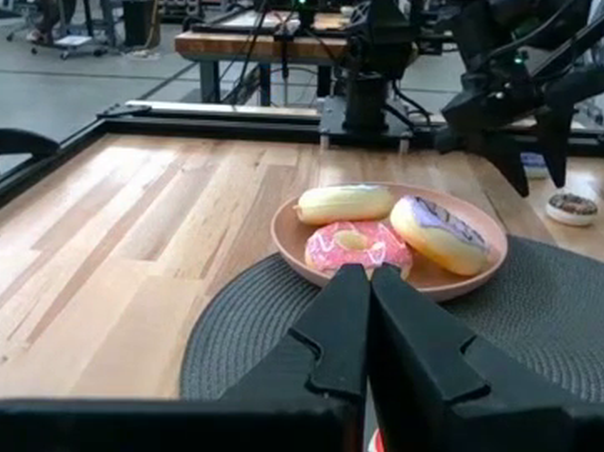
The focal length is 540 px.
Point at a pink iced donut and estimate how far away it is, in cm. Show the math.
Pixel: (362, 244)
Edge pixels: (306, 245), (407, 249)
Apparent size = √((407 − 306)² + (249 − 245)²) = 101 px
Actual size ≈ 7.6 cm
Distance = focal length × actual size / apparent size = 540 × 7.6 / 101 = 40.6 cm
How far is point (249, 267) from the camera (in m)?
0.439
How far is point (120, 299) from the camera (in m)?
0.393
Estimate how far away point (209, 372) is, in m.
0.316
